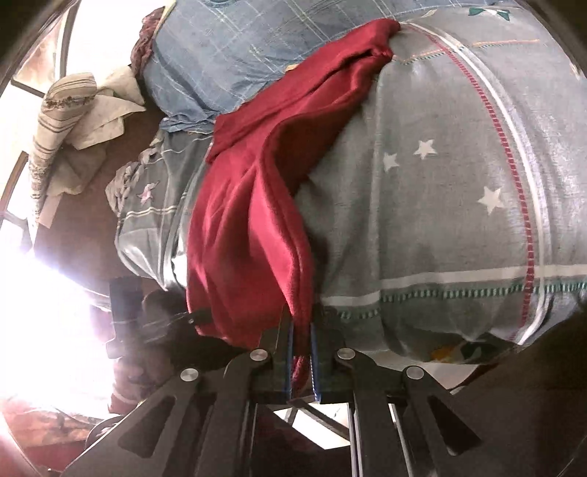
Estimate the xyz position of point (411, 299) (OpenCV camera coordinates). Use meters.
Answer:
(0.068, 0.030, 0.122)

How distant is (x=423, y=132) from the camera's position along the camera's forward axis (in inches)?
4.70

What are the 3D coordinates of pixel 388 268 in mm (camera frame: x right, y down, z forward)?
(55, 12, 132)

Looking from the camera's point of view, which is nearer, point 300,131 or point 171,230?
point 300,131

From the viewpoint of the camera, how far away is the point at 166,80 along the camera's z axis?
20.75 inches

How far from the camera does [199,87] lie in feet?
1.75

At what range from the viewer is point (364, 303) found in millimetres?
140

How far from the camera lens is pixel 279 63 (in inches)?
15.83

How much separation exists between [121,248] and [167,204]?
22.8cm

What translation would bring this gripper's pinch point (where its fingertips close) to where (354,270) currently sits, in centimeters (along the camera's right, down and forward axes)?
(3.6, -2.2, 1.7)

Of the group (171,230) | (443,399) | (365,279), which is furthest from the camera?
(171,230)

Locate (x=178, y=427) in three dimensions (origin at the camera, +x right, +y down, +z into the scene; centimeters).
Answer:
(-3.2, 4.8, 4.1)

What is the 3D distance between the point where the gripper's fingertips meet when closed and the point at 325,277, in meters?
0.04

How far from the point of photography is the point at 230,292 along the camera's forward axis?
0.639 feet

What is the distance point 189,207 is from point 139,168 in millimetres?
413

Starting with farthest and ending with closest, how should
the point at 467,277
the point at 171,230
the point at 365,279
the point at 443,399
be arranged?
the point at 171,230
the point at 365,279
the point at 467,277
the point at 443,399

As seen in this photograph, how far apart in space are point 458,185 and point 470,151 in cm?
2.4

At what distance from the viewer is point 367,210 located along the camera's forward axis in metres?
0.14

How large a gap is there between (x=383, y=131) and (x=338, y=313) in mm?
134

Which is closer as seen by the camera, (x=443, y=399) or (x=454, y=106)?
(x=443, y=399)

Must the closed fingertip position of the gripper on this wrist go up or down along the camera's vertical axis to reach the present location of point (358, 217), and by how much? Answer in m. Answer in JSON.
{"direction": "up", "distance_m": 0.058}

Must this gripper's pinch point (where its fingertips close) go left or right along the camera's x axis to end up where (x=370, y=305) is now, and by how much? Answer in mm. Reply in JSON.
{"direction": "right", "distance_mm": 45}

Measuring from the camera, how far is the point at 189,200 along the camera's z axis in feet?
1.48

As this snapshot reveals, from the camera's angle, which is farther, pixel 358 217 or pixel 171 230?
pixel 171 230

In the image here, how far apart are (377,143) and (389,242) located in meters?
0.07

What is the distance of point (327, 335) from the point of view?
8.9 centimetres

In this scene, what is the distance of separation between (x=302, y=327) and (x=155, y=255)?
0.52 metres
